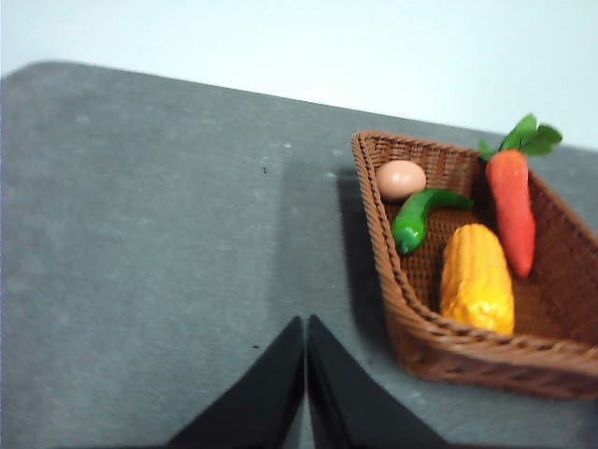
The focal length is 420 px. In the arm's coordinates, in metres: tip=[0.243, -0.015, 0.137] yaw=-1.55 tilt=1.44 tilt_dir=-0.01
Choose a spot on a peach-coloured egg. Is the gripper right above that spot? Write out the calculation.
Peach-coloured egg: pixel (401, 179)
Going straight down, the gripper lands: below the picture
Offset right in the picture ≈ 0.111 m
Offset up in the picture ≈ 0.308 m
Picture right, in the arm's axes = (cos(yaw), sin(yaw)) = (cos(-1.55), sin(-1.55)) = (0.021, -1.000)
Picture up, in the arm's axes = (-sin(yaw), cos(yaw)) = (1.000, 0.021)
Move = offset right × picture right + offset up × picture up = 0.111 × (0.021, -1.000) + 0.308 × (1.000, 0.021) = (0.310, -0.105) m
New position = tip + move = (0.243, -0.015) + (0.310, -0.105) = (0.553, -0.120) m
Length of the move = √(0.310² + (-0.105)²) = 0.327 m
Lined up (within 0.02 m)? 0.327 ≥ 0.02, so no
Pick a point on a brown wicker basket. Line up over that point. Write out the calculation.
Brown wicker basket: pixel (448, 348)
Going straight down, the gripper lands: below the picture
Offset right in the picture ≈ 0.086 m
Offset up in the picture ≈ 0.068 m
Picture right, in the arm's axes = (cos(yaw), sin(yaw)) = (cos(-1.55), sin(-1.55)) = (0.021, -1.000)
Picture up, in the arm's axes = (-sin(yaw), cos(yaw)) = (1.000, 0.021)
Move = offset right × picture right + offset up × picture up = 0.086 × (0.021, -1.000) + 0.068 × (1.000, 0.021) = (0.070, -0.085) m
New position = tip + move = (0.243, -0.015) + (0.070, -0.085) = (0.313, -0.100) m
Length of the move = √(0.070² + (-0.085)²) = 0.110 m
Lined up before the move (within 0.02 m)? 0.110 ≥ 0.02, so no
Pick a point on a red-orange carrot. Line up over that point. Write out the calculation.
Red-orange carrot: pixel (512, 208)
Going straight down, the gripper lands: below the picture
Offset right in the picture ≈ 0.211 m
Offset up in the picture ≈ 0.269 m
Picture right, in the arm's axes = (cos(yaw), sin(yaw)) = (cos(-1.55), sin(-1.55)) = (0.021, -1.000)
Picture up, in the arm's axes = (-sin(yaw), cos(yaw)) = (1.000, 0.021)
Move = offset right × picture right + offset up × picture up = 0.211 × (0.021, -1.000) + 0.269 × (1.000, 0.021) = (0.273, -0.205) m
New position = tip + move = (0.243, -0.015) + (0.273, -0.205) = (0.516, -0.220) m
Length of the move = √(0.273² + (-0.205)²) = 0.341 m
Lined up before the move (within 0.02 m)? 0.341 ≥ 0.02, so no
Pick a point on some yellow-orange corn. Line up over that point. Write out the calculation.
Yellow-orange corn: pixel (477, 279)
Going straight down, the gripper lands: below the picture
Offset right in the picture ≈ 0.126 m
Offset up in the picture ≈ 0.134 m
Picture right, in the arm's axes = (cos(yaw), sin(yaw)) = (cos(-1.55), sin(-1.55)) = (0.021, -1.000)
Picture up, in the arm's axes = (-sin(yaw), cos(yaw)) = (1.000, 0.021)
Move = offset right × picture right + offset up × picture up = 0.126 × (0.021, -1.000) + 0.134 × (1.000, 0.021) = (0.137, -0.123) m
New position = tip + move = (0.243, -0.015) + (0.137, -0.123) = (0.380, -0.138) m
Length of the move = √(0.137² + (-0.123)²) = 0.184 m
Lined up before the move (within 0.02 m)? 0.184 ≥ 0.02, so no
